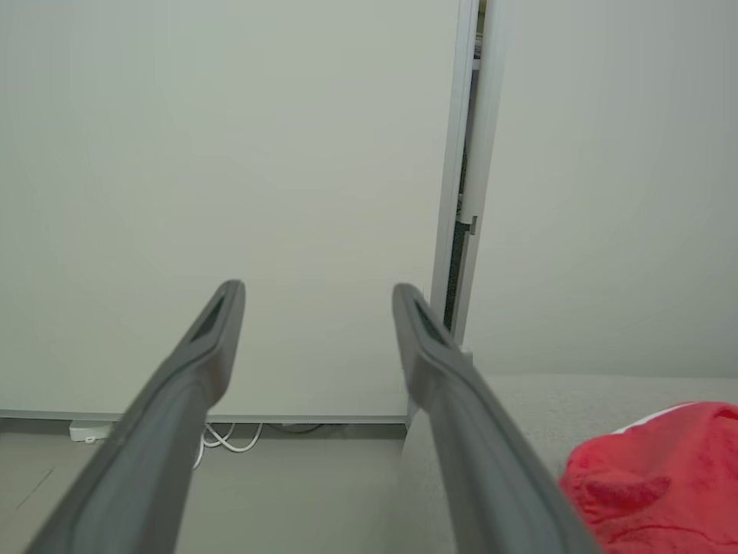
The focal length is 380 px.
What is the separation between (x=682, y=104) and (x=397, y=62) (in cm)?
48.1

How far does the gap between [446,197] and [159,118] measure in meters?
0.495

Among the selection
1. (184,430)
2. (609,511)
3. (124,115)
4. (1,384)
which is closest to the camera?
(184,430)

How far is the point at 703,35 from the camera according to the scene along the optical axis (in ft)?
2.037

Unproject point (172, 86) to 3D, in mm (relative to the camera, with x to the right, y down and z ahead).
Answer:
(-309, -302, 554)

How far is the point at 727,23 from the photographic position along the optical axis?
61.6 centimetres

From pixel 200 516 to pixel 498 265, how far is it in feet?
2.300

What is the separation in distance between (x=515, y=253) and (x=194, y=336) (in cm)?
70.5

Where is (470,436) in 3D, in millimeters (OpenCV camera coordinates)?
(17, 27, 66)

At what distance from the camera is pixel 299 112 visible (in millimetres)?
591

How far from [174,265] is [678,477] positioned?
0.691 m

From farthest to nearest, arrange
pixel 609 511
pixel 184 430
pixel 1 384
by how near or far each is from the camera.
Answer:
pixel 1 384 > pixel 609 511 > pixel 184 430

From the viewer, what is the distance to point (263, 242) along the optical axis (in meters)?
0.654

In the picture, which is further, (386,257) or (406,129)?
(386,257)

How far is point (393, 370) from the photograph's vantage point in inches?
30.44

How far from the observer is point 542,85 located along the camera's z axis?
62.3cm

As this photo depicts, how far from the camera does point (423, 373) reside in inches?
3.28

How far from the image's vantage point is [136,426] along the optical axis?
0.060m

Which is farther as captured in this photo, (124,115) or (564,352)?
(564,352)

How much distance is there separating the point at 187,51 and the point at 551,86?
22.70 inches

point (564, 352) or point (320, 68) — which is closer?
point (320, 68)

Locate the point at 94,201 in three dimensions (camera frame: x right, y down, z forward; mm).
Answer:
(-476, -131, 594)

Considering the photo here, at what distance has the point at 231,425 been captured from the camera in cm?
84.1
